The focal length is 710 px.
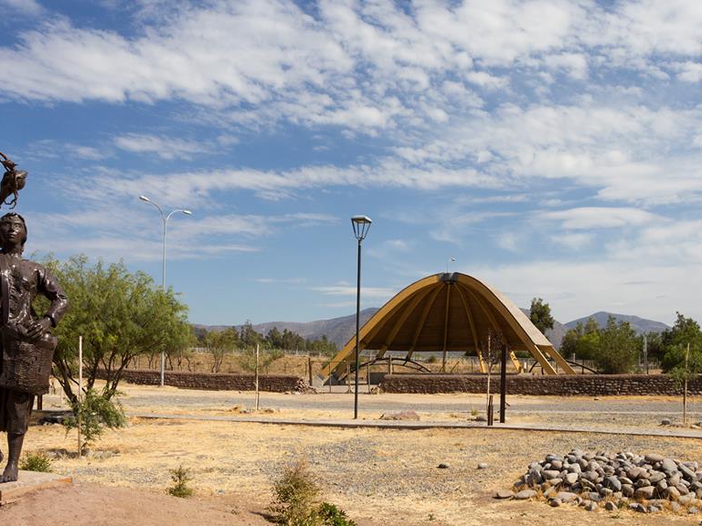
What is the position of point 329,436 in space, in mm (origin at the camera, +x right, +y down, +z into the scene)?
(-586, 4730, 19365)

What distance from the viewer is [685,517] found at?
10.5m

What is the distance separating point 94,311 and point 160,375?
23.1 m

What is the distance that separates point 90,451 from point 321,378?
99.1 feet

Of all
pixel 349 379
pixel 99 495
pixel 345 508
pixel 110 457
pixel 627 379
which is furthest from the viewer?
pixel 349 379

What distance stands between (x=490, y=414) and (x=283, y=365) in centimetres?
4463

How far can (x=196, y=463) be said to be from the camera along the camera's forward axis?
14736 millimetres

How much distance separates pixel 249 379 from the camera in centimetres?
3986

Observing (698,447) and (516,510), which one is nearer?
(516,510)

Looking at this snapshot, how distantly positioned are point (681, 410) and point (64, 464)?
23.6 meters

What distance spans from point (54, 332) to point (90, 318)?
3.39ft

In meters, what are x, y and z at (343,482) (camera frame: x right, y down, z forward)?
(-0.14, 3.99, 12.95)

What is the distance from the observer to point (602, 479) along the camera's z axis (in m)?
11.6

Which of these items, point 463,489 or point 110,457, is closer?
point 463,489

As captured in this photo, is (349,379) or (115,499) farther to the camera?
(349,379)

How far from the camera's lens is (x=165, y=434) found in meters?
19.2

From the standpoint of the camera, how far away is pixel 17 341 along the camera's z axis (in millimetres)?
7445

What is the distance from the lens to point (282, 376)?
1544 inches

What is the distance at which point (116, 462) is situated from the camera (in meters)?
14.6

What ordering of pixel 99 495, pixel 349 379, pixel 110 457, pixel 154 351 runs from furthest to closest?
pixel 349 379 > pixel 154 351 > pixel 110 457 > pixel 99 495

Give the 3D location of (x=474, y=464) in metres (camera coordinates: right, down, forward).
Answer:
(2.59, 4.22, 15.02)

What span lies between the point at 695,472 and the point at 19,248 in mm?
10590

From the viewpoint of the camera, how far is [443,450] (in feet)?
55.6
